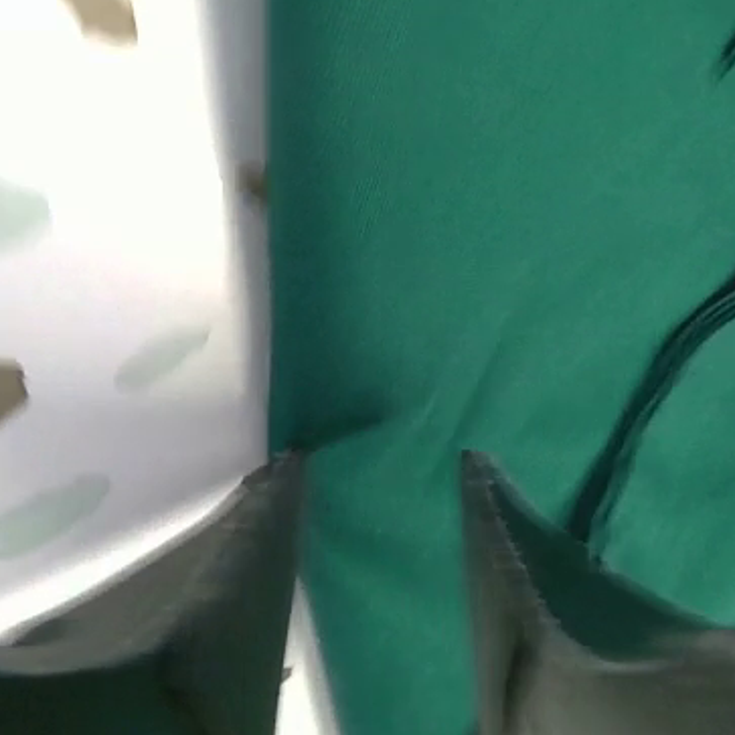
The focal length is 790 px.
**Robot, how far forward along the tool axis is the green cloth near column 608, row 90 from your fingertips? In m, please. Digits only.**
0.061

**Which side of the fingers is the green cloth on, and how far over? In m, please. Digits only. Use signs: + is right.**
0.045

